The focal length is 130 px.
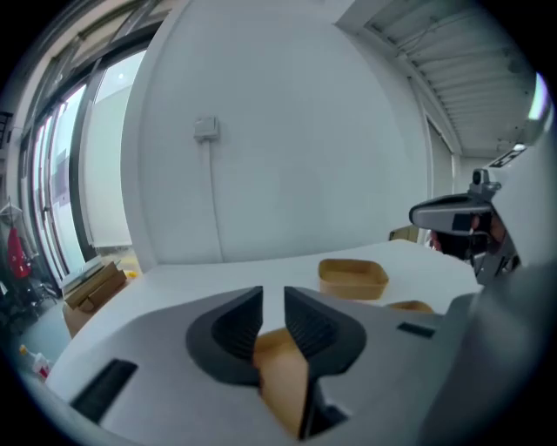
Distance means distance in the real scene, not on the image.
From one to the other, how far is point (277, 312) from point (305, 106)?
728mm

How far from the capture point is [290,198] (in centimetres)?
51.8

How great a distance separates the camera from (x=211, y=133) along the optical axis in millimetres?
370

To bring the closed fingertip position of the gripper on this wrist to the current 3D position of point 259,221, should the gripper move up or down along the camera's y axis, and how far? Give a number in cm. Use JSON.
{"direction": "up", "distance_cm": 5.7}

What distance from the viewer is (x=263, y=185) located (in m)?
0.481

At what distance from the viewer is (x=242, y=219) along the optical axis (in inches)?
19.23

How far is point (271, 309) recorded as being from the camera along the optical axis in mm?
258

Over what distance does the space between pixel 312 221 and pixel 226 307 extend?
0.530 m

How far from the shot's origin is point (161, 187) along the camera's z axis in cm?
37.9

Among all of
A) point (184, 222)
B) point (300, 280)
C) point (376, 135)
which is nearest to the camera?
point (300, 280)

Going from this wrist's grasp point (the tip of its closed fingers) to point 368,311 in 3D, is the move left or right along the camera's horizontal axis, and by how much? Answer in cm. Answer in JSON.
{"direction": "right", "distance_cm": 4.1}

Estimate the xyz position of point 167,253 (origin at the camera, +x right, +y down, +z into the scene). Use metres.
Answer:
(-0.441, 0.123, 0.432)

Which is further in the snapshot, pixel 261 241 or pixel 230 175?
pixel 261 241

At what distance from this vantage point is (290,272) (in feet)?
1.296

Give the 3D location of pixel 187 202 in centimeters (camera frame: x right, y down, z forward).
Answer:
(-32.4, -7.3, 42.0)

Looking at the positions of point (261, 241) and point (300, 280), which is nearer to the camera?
point (300, 280)

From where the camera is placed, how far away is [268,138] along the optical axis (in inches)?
17.63

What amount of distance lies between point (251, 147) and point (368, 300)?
23.01 inches

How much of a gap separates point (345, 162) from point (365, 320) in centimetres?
66.9

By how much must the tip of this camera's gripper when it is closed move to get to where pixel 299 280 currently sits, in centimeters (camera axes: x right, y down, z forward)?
(5.6, 11.1, 23.9)

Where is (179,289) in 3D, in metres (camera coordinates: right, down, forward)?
(-0.283, 0.195, 0.306)

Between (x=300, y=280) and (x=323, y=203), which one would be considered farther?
(x=323, y=203)

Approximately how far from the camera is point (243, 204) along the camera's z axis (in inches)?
18.80

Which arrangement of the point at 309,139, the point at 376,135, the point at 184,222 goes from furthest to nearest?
the point at 376,135
the point at 309,139
the point at 184,222

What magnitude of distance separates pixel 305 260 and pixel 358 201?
434 millimetres

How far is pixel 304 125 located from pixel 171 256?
30.25 inches

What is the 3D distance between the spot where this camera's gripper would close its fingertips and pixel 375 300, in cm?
28.5
